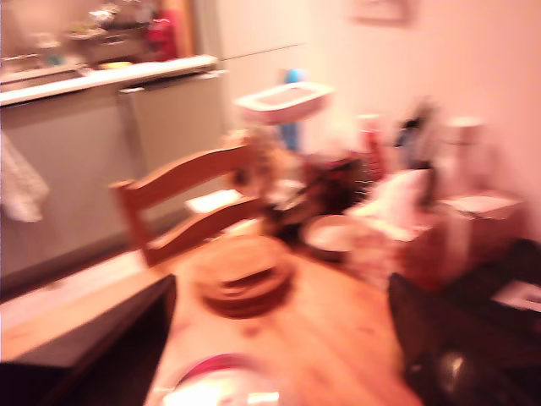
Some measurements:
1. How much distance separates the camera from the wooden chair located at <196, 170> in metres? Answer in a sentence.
It's about 0.83 m away.
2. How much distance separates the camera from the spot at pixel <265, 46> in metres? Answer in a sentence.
It's about 2.03 m away.
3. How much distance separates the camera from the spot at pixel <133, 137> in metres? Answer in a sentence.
It's about 1.82 m away.
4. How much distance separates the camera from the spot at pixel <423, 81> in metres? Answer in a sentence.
It's about 0.67 m away.
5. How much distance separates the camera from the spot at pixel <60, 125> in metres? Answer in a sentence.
It's about 1.63 m away.
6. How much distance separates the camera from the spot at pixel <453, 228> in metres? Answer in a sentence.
It's about 0.60 m away.
